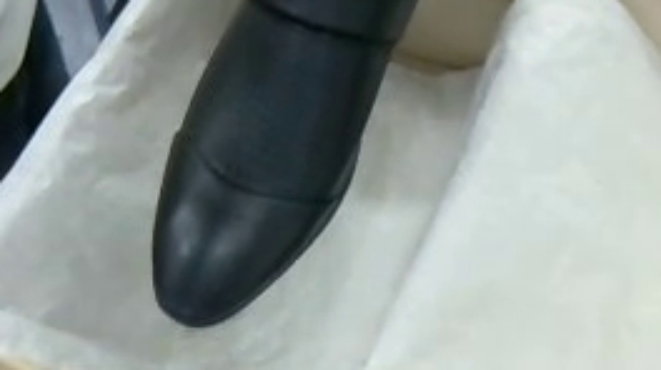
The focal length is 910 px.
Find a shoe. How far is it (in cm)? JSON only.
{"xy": [266, 143], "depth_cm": 39.5}
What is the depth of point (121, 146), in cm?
51.0
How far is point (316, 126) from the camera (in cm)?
39.3
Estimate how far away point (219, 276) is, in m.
0.401
